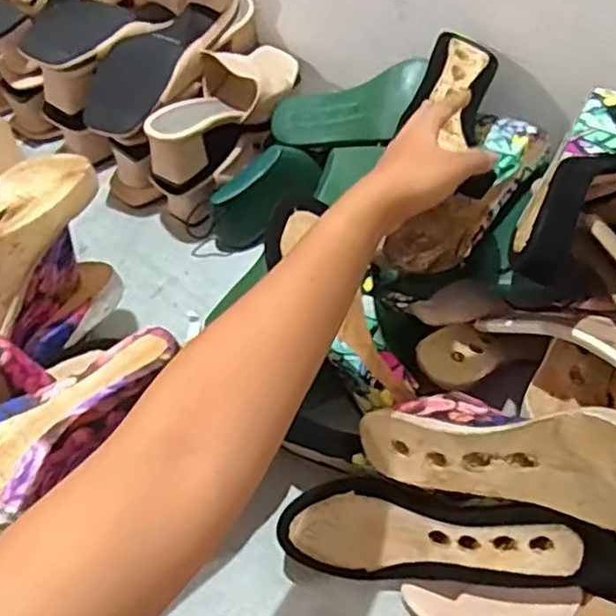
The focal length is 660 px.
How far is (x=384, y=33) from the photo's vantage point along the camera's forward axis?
2.427 ft

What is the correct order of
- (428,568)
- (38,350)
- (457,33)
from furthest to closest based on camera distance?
(457,33), (38,350), (428,568)

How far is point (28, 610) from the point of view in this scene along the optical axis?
0.217 metres

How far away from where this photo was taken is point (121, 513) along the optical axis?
26.3 cm

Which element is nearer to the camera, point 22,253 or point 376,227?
point 376,227

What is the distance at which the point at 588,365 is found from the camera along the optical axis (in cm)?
57.7

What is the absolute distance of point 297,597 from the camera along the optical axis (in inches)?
21.87

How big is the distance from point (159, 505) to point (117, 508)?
1.8 centimetres

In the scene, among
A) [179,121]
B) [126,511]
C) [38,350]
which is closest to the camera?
[126,511]

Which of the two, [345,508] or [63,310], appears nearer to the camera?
[345,508]

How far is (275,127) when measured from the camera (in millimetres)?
788

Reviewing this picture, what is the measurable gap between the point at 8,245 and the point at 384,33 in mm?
457

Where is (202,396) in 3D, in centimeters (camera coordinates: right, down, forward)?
(-5.2, 4.4, 32.8)

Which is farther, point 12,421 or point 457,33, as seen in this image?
point 457,33

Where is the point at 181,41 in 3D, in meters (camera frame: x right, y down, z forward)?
(-0.144, -0.302, 0.778)

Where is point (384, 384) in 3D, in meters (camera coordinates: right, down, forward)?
(0.064, 0.064, 0.553)

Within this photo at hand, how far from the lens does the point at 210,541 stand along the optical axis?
0.299 m

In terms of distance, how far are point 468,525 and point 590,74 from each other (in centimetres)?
42.6

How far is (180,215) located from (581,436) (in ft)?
1.827

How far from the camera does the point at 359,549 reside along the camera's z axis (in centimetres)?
54.7

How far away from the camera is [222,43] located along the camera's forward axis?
2.671 feet

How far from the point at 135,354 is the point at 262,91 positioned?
0.426 meters

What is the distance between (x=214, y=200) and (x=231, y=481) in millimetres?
489
